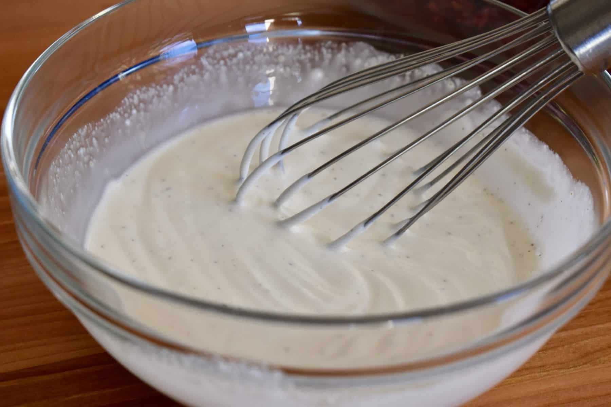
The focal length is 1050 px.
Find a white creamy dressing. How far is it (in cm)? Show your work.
Location: (299, 263)
Opposite edges: (93, 215), (588, 200)
Apparent size = sqrt((588 - 93)^2 + (215 - 200)^2) = 495 px
Real size ≈ 15.5 cm
Depth = focal length * real size / apparent size = 1050 * 15.5 / 495 = 32.9 cm
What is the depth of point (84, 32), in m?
0.33
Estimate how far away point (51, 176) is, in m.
0.32
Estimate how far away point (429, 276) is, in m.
0.31
